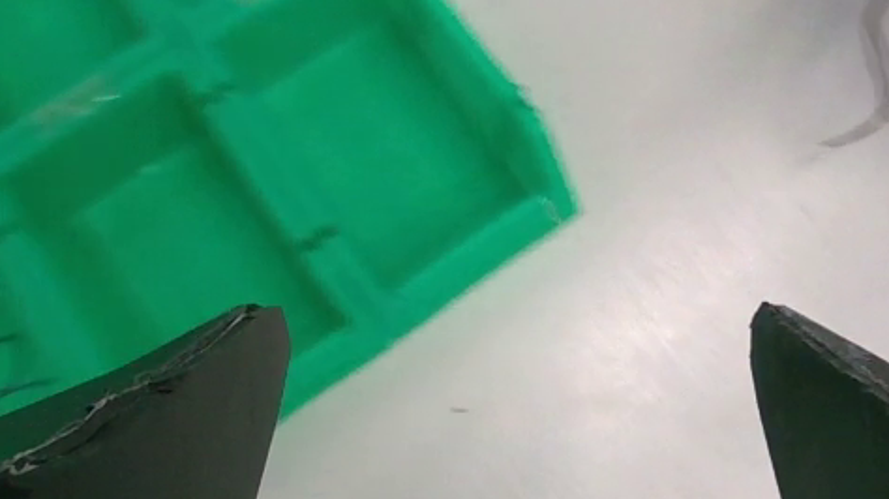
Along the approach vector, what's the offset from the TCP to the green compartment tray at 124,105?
around 0.217 meters
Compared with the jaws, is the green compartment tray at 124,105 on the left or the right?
left
